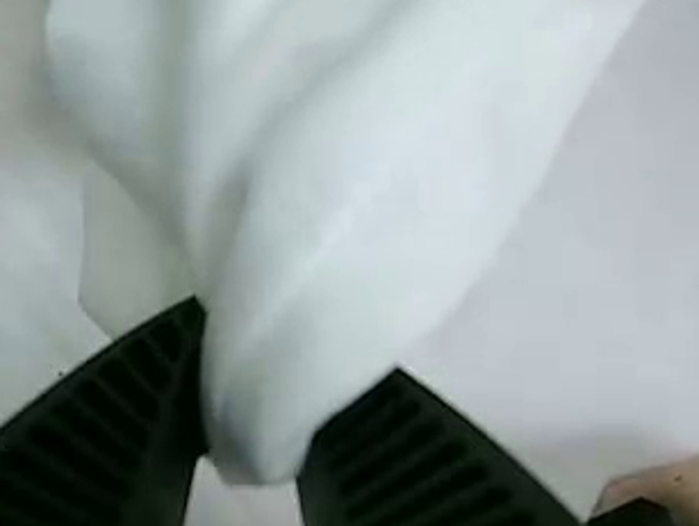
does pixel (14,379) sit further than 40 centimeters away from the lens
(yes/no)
No
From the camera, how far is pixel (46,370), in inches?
7.9 inches
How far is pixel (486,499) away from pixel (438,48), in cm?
5.4 centimeters
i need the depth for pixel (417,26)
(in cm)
12.4 centimeters
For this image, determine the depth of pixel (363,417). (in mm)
116 millimeters
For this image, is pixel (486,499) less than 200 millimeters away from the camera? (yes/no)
Yes
